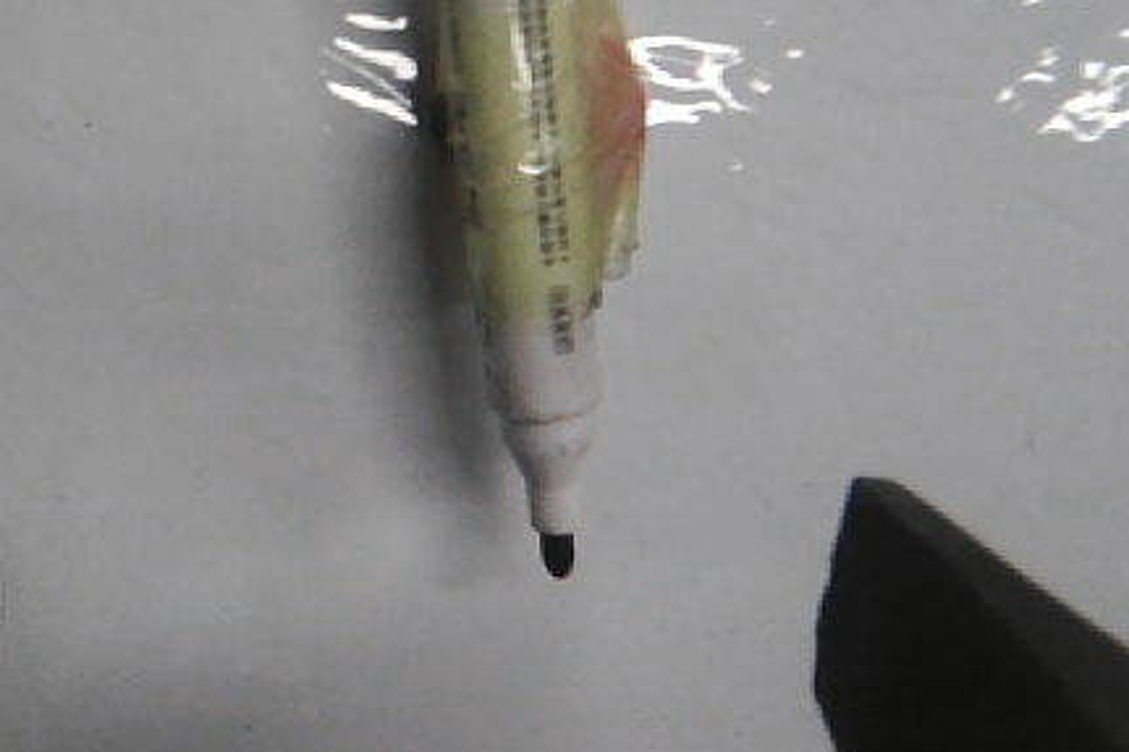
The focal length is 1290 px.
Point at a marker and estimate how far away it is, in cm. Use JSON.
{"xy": [543, 100], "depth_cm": 16.9}
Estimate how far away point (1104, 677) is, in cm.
8.3
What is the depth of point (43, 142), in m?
0.186
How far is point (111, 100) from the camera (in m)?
0.187
